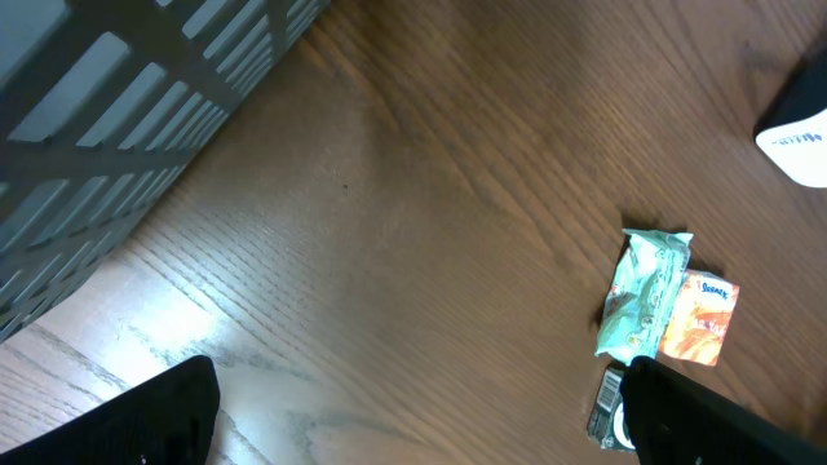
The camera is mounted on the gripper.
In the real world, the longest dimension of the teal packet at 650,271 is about 0.109 meters.
